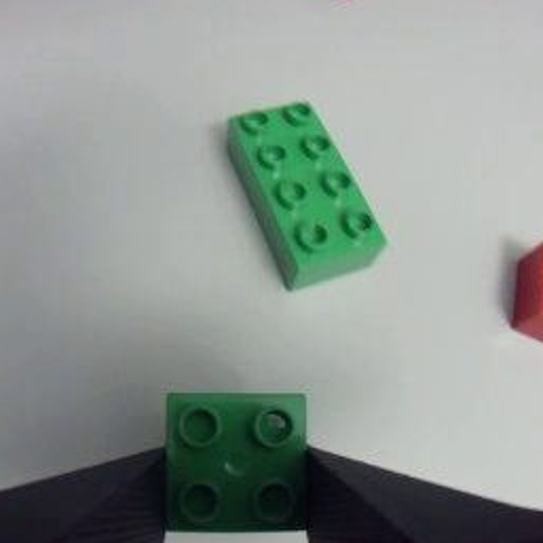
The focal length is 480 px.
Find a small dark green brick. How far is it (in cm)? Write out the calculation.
Position in the image: (235, 455)
Opposite edges: (236, 394), (236, 531)
Apparent span = 531 - 394 = 137 px
Real span: about 3.2 cm
Depth = focal length * real span / apparent span = 480 * 3.2 / 137 = 11.2 cm
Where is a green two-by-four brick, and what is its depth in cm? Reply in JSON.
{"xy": [307, 193], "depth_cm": 14.3}
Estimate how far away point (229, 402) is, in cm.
10.9
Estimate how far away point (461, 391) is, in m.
0.152
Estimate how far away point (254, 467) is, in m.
0.107
